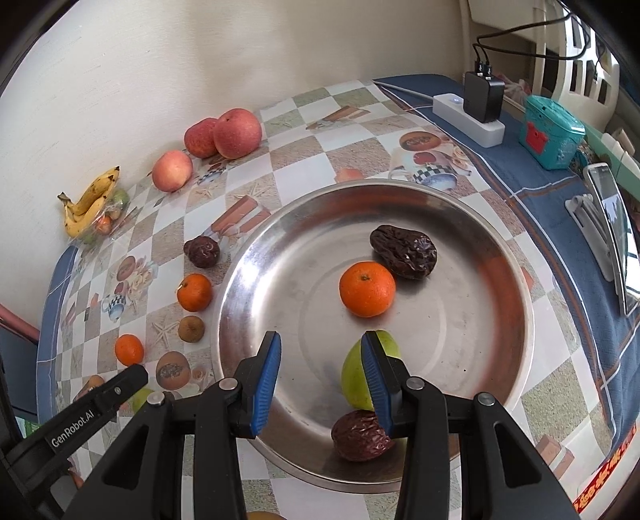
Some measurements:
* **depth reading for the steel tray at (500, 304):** 142 mm
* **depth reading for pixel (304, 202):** 204 mm
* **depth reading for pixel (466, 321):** 157 mm
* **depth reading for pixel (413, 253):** 161 mm
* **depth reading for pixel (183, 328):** 192 mm
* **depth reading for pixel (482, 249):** 157 mm
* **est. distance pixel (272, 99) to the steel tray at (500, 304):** 498 mm
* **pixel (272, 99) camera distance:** 390 mm
